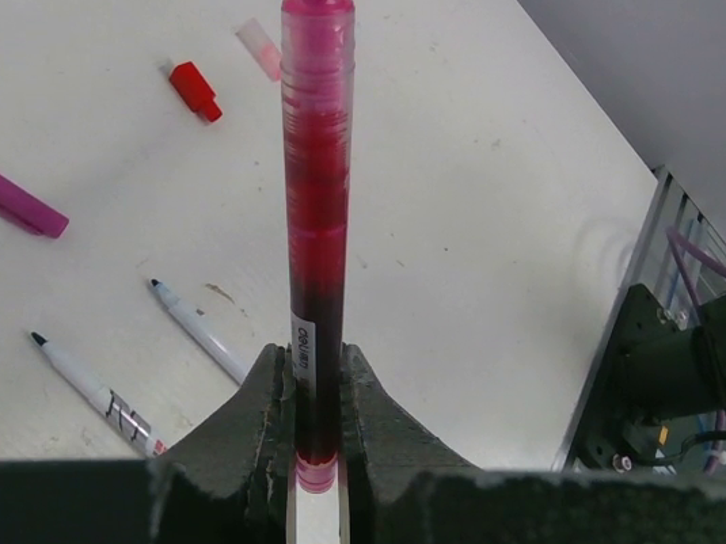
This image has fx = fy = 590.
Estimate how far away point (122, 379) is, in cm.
26.0
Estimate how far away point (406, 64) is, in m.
0.45
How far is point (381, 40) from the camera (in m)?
0.45
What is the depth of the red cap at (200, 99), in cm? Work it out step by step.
Actual span ≈ 3.6 cm
Opposite edges: (176, 65), (215, 119)
Apparent span = √((215 − 176)² + (119 − 65)²) = 67 px
Depth = focal length × actual span ÷ apparent span = 590 × 3.6 ÷ 67 = 31.7 cm
